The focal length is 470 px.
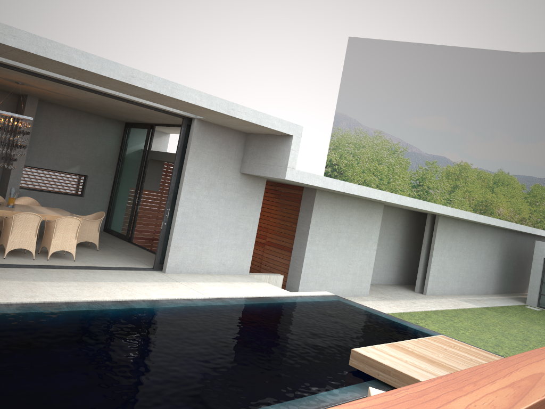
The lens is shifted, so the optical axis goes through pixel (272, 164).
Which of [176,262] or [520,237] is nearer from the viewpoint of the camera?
[176,262]

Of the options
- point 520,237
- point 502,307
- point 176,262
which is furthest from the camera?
point 520,237

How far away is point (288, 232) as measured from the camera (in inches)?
529

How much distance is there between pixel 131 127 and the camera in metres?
13.6

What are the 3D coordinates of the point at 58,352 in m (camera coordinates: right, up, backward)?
(-2.23, -1.95, -4.90)

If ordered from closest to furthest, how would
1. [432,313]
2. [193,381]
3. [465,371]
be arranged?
[465,371] → [193,381] → [432,313]

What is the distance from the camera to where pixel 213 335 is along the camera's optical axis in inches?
250

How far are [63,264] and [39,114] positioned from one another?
5.29 m

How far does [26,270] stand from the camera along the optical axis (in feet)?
25.8

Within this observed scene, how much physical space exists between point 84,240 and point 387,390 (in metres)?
7.36

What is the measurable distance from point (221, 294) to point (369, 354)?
3.56 meters

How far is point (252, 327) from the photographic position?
7.04 metres

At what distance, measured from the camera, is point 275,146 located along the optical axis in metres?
10.0

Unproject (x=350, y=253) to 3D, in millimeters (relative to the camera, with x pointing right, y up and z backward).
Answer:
(2304, -2621, -13897)

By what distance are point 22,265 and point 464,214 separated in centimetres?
1292

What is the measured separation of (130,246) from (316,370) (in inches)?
292

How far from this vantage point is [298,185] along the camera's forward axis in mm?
12866

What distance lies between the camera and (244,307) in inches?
322

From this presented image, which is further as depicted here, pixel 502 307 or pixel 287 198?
pixel 502 307

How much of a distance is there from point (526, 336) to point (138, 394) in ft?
41.2

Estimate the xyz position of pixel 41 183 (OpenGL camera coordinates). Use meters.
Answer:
(-6.18, -0.49, -12.57)

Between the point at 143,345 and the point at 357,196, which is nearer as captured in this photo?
the point at 143,345

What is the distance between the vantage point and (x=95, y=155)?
13.3 meters
